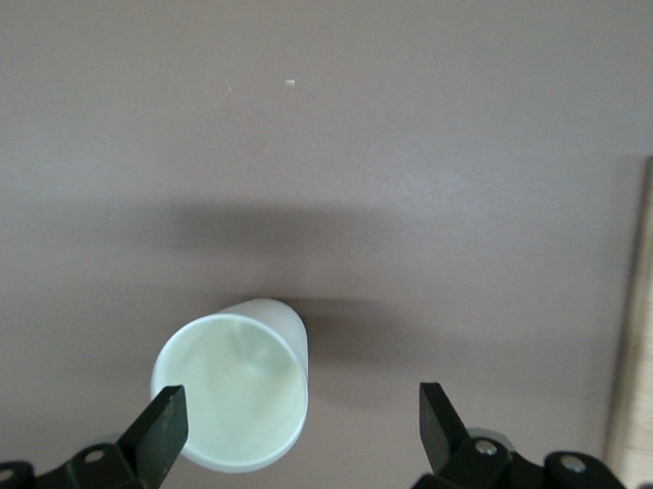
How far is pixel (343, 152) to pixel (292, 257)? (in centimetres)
7.4
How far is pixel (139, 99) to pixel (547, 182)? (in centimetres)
26.3
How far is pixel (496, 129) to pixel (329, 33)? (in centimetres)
11.9
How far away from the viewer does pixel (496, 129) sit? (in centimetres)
24.1
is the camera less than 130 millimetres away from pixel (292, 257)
No.
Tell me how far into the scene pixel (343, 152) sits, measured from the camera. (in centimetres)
24.8
